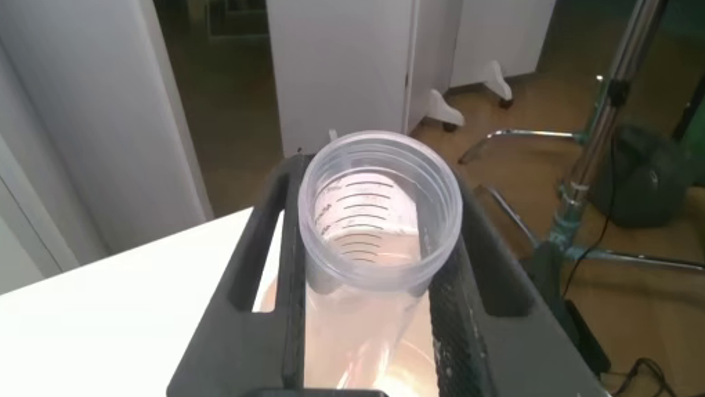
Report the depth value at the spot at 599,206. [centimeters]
127.7 cm.
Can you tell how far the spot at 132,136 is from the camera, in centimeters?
84.3 cm.
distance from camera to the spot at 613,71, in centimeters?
74.8 cm.
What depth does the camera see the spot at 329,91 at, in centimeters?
131.5 cm.
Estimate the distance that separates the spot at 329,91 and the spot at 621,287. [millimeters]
904 mm.
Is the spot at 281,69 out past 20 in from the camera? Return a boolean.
True
